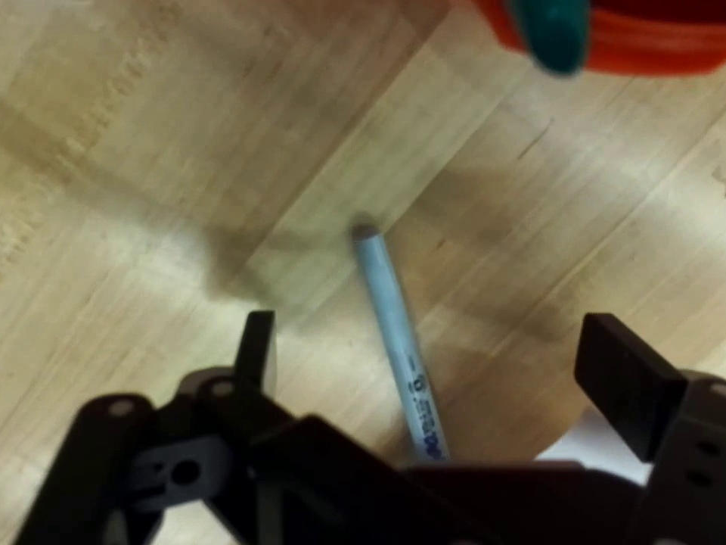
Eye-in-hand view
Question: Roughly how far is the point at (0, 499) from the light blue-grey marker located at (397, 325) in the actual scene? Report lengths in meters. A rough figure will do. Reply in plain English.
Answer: A string stretched from the point at (0, 499) to the light blue-grey marker located at (397, 325) would measure 0.15 m.

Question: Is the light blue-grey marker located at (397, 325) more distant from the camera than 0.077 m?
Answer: Yes.

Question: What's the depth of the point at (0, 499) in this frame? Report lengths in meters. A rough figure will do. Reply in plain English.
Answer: The camera is separated from the point at (0, 499) by 0.18 m.

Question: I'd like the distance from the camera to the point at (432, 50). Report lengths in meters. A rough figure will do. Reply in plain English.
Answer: From where the picture was taken, the point at (432, 50) is about 0.15 m away.

